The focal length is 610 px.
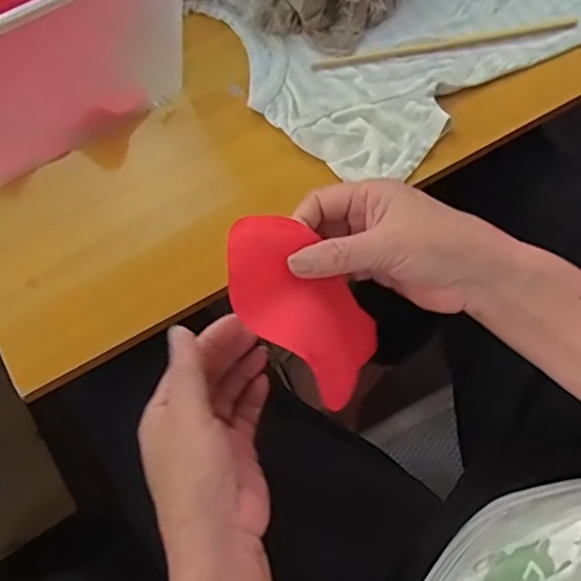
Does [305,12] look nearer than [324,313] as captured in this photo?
No

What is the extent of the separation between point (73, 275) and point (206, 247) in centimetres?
10.0

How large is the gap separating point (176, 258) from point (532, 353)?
0.259 m

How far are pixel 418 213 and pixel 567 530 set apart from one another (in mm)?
188

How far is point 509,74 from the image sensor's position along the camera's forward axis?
492mm

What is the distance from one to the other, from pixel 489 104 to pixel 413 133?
0.071 m

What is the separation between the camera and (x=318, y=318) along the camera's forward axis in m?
0.351

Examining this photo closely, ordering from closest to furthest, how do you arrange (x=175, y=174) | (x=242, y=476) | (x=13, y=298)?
(x=242, y=476), (x=13, y=298), (x=175, y=174)

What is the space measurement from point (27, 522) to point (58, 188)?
393 mm

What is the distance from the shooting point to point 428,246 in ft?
1.115

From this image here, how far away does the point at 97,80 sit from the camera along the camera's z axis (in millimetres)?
492

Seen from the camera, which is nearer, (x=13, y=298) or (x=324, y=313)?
(x=324, y=313)

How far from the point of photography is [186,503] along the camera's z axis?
12.01 inches

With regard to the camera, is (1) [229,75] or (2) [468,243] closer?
(2) [468,243]

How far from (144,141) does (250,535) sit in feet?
1.057

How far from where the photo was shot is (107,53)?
487 mm

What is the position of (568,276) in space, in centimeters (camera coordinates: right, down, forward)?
(15.5, -0.8, 33.9)

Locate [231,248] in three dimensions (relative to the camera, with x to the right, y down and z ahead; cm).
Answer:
(-3.2, -2.3, 33.1)

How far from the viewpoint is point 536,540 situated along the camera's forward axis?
0.322 m

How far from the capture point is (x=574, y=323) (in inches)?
13.33

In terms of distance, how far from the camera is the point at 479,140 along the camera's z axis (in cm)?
46.9

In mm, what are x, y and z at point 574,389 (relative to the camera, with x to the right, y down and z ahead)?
(169, 59, 363)

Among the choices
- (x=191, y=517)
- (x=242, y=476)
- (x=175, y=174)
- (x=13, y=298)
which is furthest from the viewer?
(x=175, y=174)
